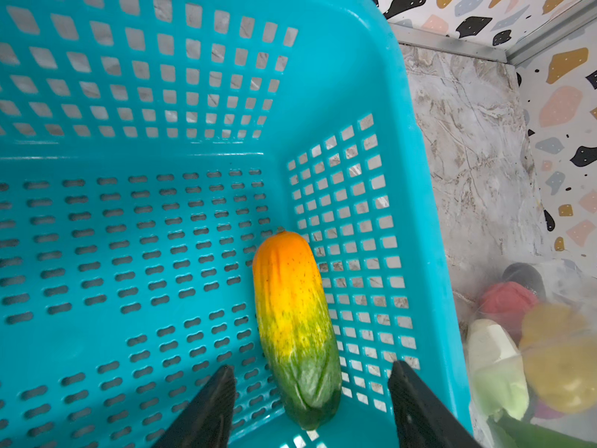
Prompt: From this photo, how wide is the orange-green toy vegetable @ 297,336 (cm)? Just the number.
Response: 4.5

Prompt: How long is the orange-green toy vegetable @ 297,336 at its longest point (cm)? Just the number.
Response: 11.7

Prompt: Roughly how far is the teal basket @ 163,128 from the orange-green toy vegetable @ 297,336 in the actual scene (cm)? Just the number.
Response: 14.1

